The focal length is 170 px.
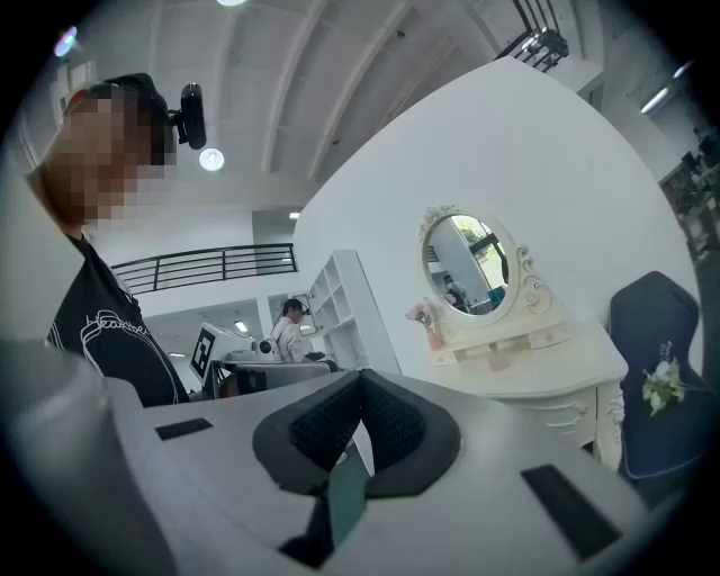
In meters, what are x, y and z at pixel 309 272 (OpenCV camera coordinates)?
(-0.908, -0.259, 2.968)

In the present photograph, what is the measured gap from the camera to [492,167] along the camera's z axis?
60.9 centimetres

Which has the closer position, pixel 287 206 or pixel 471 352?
pixel 471 352

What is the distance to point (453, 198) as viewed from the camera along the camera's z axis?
2.670 ft

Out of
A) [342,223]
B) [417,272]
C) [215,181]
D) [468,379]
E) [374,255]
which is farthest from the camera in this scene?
[215,181]

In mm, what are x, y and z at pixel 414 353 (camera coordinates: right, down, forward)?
(420, 520, 1250)

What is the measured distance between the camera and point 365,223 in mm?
1533

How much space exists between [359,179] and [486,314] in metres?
1.567

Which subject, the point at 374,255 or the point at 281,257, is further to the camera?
the point at 281,257

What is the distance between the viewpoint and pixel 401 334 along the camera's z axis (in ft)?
4.425

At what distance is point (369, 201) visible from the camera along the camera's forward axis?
1.442 m

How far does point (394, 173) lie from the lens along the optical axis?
1.145 m

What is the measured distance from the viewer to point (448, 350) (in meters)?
0.847

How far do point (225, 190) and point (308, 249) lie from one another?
3.683 m

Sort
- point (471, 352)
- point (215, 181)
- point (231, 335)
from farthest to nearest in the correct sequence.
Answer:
1. point (215, 181)
2. point (471, 352)
3. point (231, 335)

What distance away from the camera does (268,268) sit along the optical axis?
3574mm

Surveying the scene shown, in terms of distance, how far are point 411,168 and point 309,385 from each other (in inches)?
52.31

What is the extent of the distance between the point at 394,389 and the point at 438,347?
1018 millimetres

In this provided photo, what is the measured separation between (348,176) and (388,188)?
712 mm

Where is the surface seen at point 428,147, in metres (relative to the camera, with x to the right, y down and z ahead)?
(0.426, -0.885, 0.863)

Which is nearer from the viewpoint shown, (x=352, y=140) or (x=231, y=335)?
(x=231, y=335)

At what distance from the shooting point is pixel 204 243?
326.2cm

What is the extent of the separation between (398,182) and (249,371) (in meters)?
1.364
